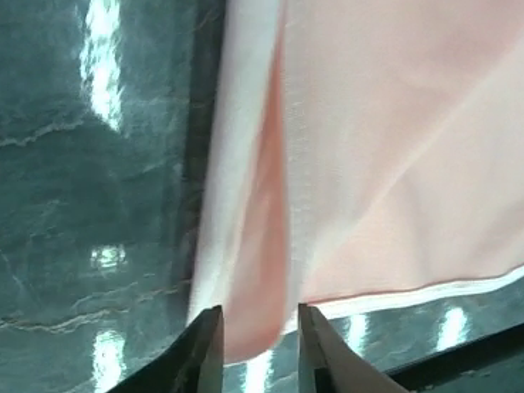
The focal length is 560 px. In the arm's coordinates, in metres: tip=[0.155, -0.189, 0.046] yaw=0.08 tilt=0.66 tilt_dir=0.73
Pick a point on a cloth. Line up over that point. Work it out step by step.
Cloth: at (442, 78)
Spot straight below the gripper: (204, 268)
Gap right in the image ~ 0.094 m
Gap up in the image ~ 0.048 m
Image right, in the arm's axes = (cos(yaw), sin(yaw)) = (cos(0.08), sin(0.08)) = (0.997, 0.080)
Image up, in the arm's axes = (-sin(yaw), cos(yaw)) = (-0.080, 0.997)
Move = gap right * image right + gap up * image up = 0.094 * (0.997, 0.080) + 0.048 * (-0.080, 0.997) = (0.090, 0.055) m
New position = tip + move = (0.155, -0.189) + (0.090, 0.055) = (0.245, -0.134) m
Length of the move = sqrt(0.090**2 + 0.055**2) = 0.105 m
Lined up already (within 0.02 m)? 0.105 >= 0.02, so no
